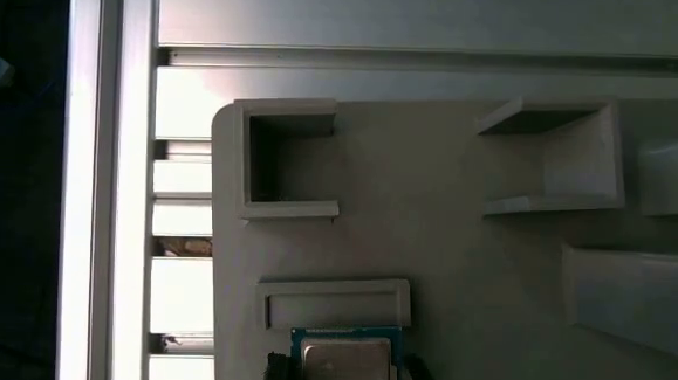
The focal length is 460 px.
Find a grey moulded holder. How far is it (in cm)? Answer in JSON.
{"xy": [576, 133], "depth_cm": 16.7}
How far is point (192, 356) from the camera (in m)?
0.19
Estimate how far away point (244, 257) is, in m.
0.18
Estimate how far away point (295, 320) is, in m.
0.17
